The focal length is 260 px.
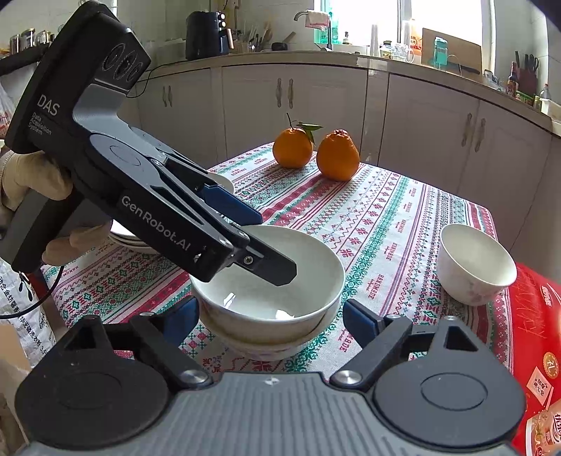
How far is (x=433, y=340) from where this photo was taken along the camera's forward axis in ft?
0.227

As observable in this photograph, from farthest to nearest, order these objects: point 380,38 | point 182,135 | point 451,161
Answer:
point 182,135 > point 380,38 > point 451,161

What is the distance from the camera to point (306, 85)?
99.4cm

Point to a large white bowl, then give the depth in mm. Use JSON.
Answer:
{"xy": [263, 303], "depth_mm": 186}

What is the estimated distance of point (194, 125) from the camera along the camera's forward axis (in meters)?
1.431

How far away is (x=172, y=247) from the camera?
9.9 cm

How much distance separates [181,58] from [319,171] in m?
1.447

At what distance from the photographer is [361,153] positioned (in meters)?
1.051

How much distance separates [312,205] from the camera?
39.4 centimetres

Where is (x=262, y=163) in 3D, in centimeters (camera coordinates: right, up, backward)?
(-1.8, 16.2, -53.2)

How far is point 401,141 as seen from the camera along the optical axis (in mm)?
922

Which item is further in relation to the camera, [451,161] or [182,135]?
[182,135]

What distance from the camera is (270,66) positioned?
3.317ft

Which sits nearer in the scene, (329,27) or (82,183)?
(82,183)

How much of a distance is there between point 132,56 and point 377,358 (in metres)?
0.186

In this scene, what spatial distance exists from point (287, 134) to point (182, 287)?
13.91 inches

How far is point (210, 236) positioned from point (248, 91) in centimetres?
128.2

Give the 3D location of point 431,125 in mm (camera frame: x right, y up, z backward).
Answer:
(630, 454, -814)
